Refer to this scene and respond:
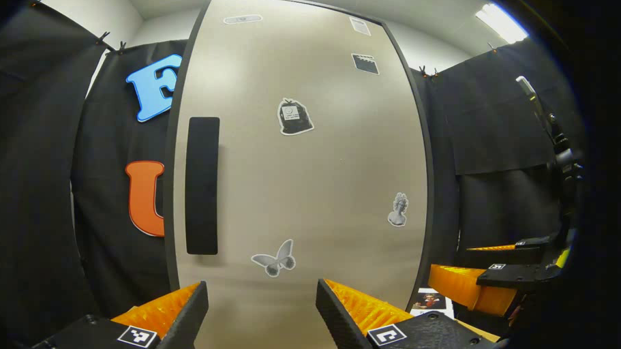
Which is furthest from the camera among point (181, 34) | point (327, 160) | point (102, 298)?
point (181, 34)

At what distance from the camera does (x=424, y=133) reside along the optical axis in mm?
303

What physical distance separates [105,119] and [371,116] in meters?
0.891

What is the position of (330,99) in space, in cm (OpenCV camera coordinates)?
(2.8, -10.7, 26.3)

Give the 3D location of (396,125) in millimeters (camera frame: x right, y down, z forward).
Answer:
(125, -80, 289)

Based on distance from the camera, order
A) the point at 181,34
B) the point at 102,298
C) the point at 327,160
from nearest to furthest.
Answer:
the point at 327,160, the point at 102,298, the point at 181,34

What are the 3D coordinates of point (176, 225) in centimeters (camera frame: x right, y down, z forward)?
(-14.2, 6.3, 19.6)

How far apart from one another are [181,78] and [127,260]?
0.704 meters

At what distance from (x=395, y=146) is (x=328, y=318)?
24.7cm

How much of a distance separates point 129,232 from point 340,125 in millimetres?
727

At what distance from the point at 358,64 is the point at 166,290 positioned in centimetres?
86.0

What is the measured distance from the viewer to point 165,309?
7.9 centimetres

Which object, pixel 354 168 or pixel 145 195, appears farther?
pixel 145 195

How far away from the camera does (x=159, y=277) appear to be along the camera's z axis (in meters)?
0.508

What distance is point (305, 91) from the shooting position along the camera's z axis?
25.5cm

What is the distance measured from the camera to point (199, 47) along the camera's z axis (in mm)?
226

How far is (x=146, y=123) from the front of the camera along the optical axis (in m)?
0.600

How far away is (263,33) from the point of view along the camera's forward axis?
25.3 centimetres

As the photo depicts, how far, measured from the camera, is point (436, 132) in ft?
2.576

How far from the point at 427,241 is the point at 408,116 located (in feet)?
0.691

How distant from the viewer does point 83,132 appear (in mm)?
465

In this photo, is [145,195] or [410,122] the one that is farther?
[145,195]

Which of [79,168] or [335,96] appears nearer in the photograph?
[335,96]
